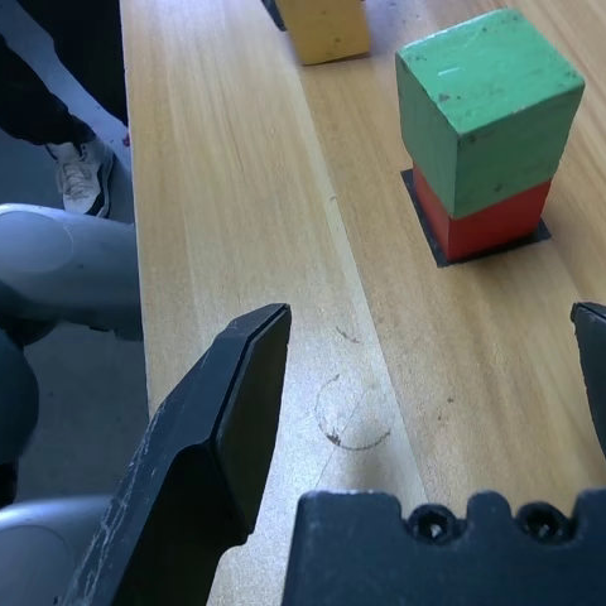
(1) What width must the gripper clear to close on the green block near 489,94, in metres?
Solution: Somewhere near 0.063 metres.
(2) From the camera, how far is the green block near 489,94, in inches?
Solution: It's 5.6 inches away.
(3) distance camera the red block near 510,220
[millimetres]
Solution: About 191 millimetres from the camera.
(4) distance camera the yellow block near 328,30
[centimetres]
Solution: Estimated at 24.3 centimetres.
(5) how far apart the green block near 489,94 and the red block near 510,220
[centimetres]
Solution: That's roughly 5.8 centimetres.
